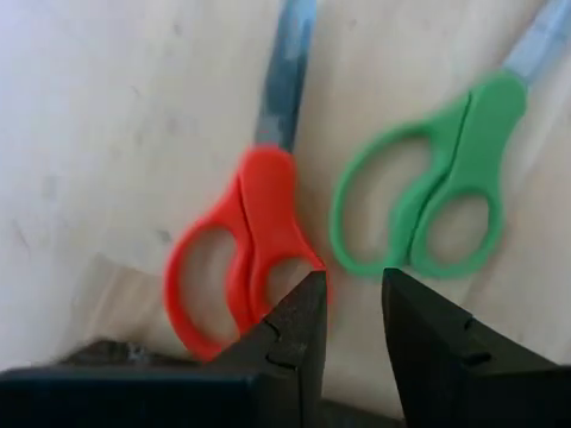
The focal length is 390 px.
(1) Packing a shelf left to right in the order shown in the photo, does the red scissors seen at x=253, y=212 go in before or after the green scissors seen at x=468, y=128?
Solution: before
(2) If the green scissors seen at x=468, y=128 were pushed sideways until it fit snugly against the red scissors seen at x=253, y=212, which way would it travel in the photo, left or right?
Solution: left
